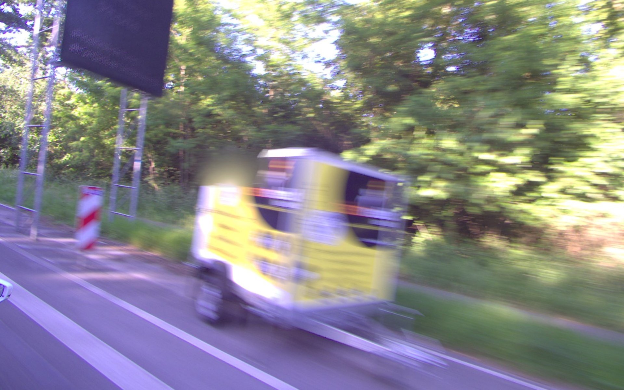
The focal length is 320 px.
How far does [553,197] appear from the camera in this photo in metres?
8.74

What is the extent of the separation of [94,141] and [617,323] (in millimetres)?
25064

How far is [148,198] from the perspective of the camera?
1626 centimetres

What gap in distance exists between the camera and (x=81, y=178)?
2335 cm

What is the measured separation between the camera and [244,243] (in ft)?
11.8

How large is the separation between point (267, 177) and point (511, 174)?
8.34 meters

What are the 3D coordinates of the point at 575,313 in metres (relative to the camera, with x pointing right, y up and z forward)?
(5.22, -2.10, 6.38)

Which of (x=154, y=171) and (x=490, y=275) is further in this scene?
(x=154, y=171)

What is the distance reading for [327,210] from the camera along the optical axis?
315 cm

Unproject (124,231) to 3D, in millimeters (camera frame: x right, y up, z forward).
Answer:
(-4619, -651, 7844)

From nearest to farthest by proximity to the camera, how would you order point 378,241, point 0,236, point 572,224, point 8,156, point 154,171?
point 378,241 → point 0,236 → point 572,224 → point 154,171 → point 8,156

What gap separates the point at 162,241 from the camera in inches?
276

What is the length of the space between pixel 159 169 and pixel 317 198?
17.8 m

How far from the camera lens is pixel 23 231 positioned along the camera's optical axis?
7080 millimetres

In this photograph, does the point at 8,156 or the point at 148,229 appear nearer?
the point at 148,229

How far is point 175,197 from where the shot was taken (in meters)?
15.1

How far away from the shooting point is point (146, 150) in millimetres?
17575

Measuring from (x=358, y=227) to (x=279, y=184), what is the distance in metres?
0.96

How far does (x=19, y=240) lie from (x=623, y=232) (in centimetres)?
1404

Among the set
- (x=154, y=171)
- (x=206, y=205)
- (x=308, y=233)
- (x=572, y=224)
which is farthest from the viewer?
(x=154, y=171)

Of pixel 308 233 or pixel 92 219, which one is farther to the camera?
pixel 92 219

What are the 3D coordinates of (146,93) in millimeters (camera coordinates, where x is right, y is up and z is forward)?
(-4121, 2627, 7912)

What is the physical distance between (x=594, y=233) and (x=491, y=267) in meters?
3.05
